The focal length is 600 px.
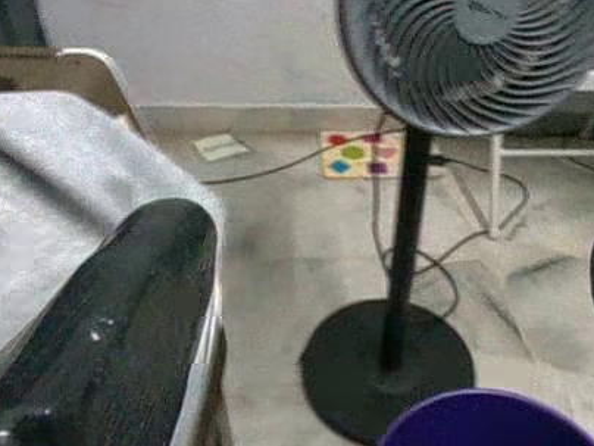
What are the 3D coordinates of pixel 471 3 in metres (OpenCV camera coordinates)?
(0.153, -0.192, 0.506)

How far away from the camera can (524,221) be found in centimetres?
127.9

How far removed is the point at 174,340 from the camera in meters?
0.086

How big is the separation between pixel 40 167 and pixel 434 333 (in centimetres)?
89.2

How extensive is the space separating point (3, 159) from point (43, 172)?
15 mm

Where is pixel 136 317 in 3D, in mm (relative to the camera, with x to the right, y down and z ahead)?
(-18, 11, 71)

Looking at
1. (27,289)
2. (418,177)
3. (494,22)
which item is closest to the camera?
(27,289)

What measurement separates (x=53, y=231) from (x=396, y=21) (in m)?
0.396

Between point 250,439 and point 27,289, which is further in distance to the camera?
point 250,439

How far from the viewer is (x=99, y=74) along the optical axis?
13.81 inches

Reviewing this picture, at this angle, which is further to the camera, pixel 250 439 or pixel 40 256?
pixel 250 439

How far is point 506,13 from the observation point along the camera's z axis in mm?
509

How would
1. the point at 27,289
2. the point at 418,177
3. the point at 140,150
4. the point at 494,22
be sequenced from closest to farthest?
1. the point at 27,289
2. the point at 140,150
3. the point at 494,22
4. the point at 418,177

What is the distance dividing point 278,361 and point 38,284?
850 millimetres

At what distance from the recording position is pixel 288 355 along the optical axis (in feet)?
3.395

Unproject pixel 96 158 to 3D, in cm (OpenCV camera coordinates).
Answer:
(-8.3, -2.7, 26.2)

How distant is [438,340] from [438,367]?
0.180 feet

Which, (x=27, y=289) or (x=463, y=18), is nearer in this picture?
(x=27, y=289)

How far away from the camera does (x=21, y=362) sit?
6.4cm

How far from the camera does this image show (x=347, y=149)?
1476mm

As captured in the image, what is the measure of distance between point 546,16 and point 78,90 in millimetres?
411

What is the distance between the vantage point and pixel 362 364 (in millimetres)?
994

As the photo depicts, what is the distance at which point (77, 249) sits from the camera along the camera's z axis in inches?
8.80
